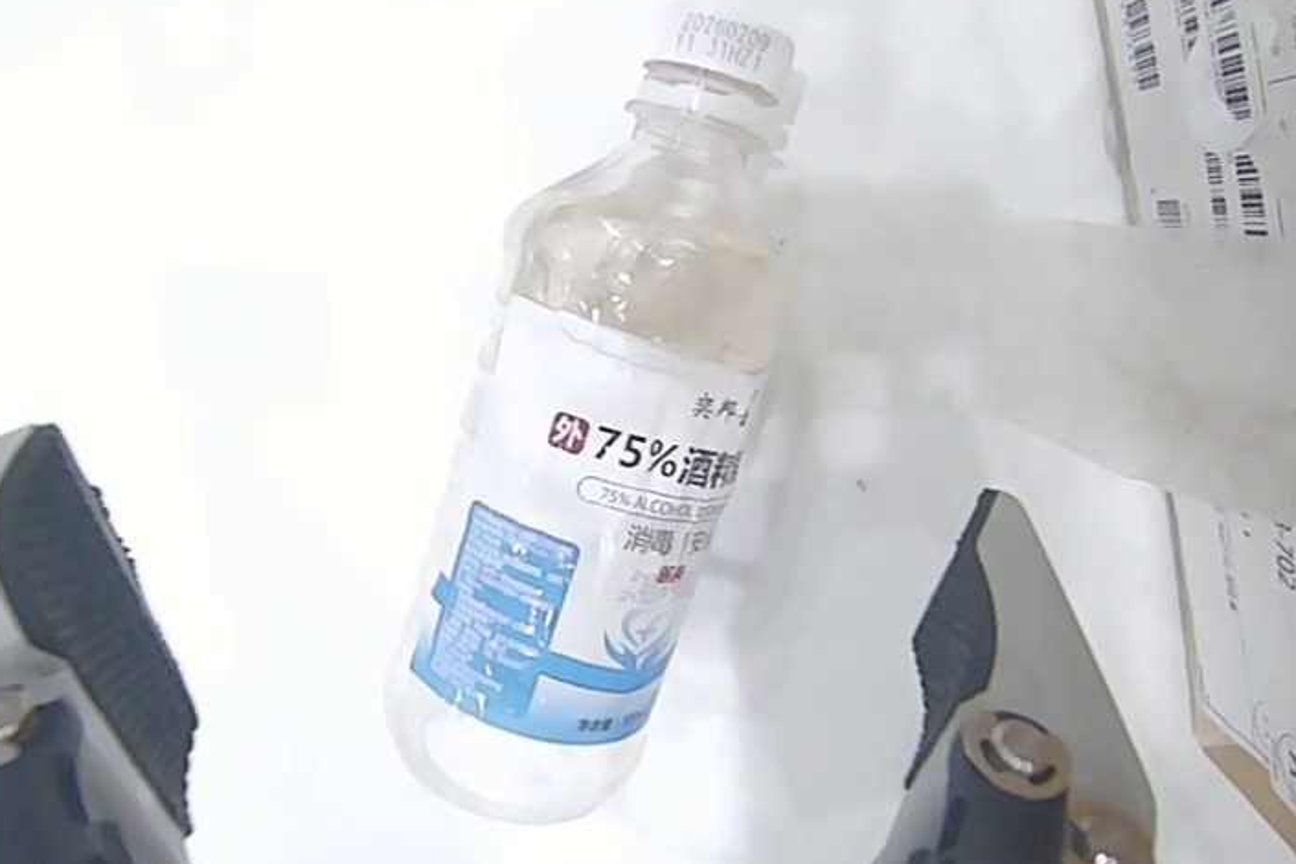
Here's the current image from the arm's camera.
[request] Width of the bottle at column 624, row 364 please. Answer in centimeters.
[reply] Around 5.7 cm
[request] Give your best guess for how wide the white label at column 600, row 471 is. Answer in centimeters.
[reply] Around 5.4 cm
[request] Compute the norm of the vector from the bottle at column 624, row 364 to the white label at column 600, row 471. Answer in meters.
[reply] Around 0.021 m
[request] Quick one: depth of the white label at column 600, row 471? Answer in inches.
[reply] Around 6.8 in
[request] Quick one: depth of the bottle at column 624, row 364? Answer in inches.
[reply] Around 6.6 in
